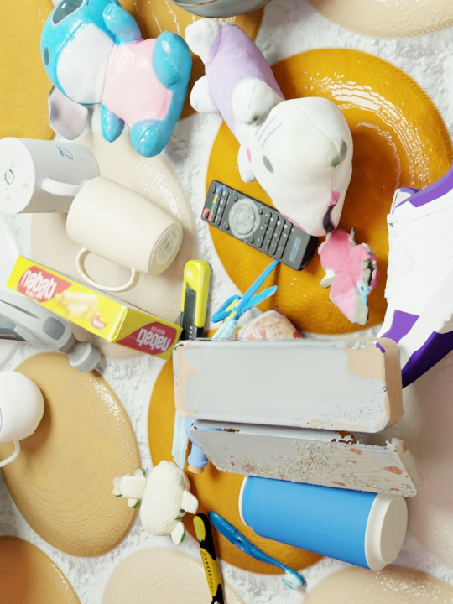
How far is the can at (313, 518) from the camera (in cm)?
73.0
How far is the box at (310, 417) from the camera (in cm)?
67.0
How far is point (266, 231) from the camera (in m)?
0.76
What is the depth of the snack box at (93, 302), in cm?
84.8
